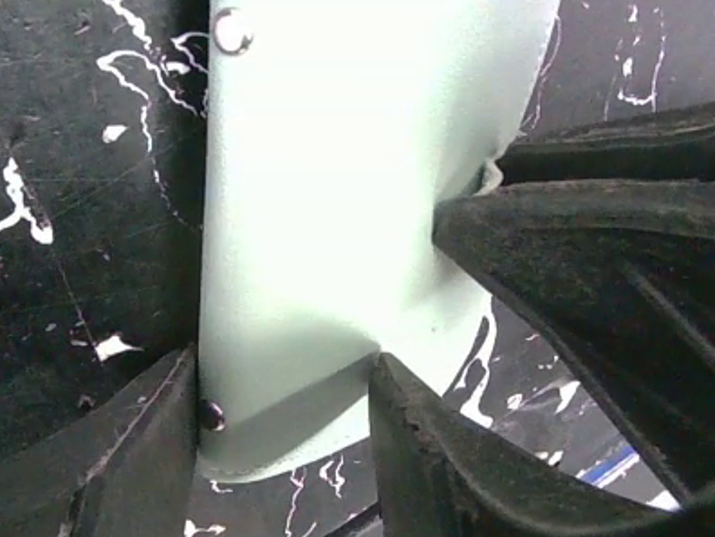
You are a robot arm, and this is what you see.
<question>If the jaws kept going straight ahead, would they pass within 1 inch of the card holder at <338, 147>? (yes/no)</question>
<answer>No.</answer>
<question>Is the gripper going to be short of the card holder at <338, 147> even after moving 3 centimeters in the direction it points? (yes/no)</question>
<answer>No.</answer>
